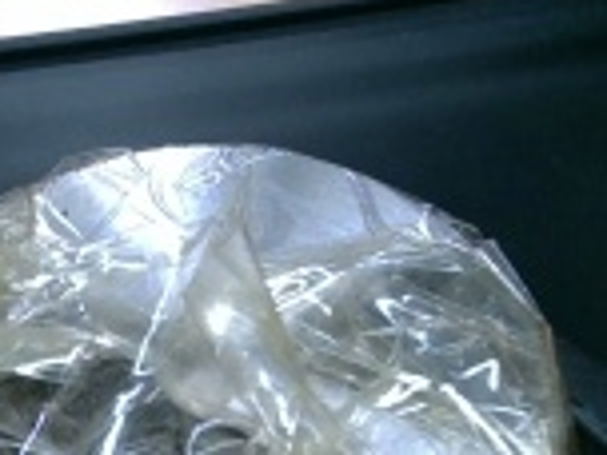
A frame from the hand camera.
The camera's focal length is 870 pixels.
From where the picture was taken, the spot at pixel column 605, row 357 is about 25.3 cm away.
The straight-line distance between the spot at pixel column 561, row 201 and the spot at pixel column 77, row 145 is 15.4 cm.
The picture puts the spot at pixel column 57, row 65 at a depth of 30.4 cm.
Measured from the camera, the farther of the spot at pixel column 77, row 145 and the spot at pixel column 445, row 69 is the spot at pixel column 445, row 69.
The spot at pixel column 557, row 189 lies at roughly 30.0 cm from the camera.
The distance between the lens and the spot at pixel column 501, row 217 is 28.6 cm.
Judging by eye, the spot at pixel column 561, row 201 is 29.6 cm from the camera.
